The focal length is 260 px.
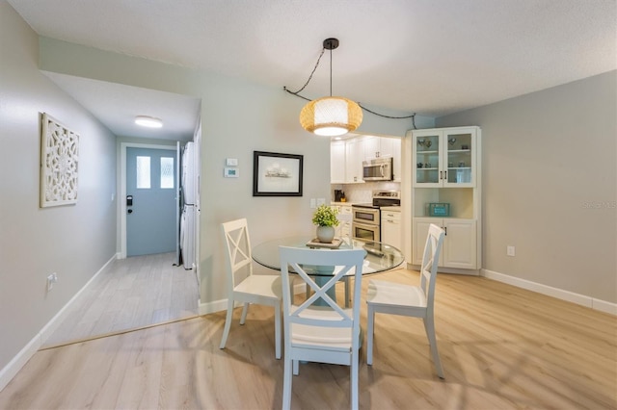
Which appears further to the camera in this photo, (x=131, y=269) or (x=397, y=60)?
(x=131, y=269)

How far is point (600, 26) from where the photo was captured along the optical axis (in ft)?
6.03

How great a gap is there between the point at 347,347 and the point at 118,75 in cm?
269

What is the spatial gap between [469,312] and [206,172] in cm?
289

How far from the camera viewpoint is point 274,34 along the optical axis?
191 cm

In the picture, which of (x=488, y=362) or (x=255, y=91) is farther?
(x=255, y=91)

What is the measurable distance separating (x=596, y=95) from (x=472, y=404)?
3.20 meters

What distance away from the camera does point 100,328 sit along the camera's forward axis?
86.4 inches

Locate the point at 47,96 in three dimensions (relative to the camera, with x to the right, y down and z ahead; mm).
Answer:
(-2088, -868, 2090)

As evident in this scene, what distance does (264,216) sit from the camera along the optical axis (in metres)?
2.83

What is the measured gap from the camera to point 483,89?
3006 mm

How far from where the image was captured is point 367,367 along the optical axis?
1.74 metres

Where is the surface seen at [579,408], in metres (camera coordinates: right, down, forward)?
(1.48, 1.11, 1.42)

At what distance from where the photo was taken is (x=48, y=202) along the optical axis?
6.79 feet

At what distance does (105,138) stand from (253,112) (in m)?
2.50

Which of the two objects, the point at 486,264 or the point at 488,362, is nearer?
the point at 488,362

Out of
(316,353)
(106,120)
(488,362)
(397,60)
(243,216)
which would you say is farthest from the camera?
(106,120)

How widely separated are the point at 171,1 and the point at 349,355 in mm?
2277

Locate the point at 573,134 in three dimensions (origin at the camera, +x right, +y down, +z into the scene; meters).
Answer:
(2.84, -0.76, 2.80)

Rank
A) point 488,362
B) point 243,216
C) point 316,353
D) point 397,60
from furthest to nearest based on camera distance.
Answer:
point 243,216
point 397,60
point 488,362
point 316,353

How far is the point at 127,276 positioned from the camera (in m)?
3.51

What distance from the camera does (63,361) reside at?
1.77 meters

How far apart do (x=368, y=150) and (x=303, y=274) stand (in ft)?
13.0
